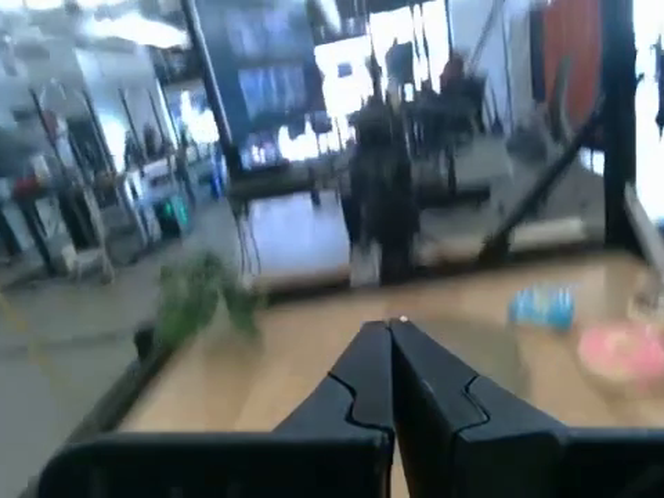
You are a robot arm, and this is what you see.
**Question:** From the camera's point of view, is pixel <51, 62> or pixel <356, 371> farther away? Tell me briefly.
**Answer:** Pixel <51, 62>, it's more distant.

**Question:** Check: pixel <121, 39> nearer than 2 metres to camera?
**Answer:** Nope

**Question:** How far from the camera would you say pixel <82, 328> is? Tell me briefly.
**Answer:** Somewhere near 2.84 metres.

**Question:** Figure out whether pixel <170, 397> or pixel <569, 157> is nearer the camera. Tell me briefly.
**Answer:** Pixel <170, 397> is the nearer one.

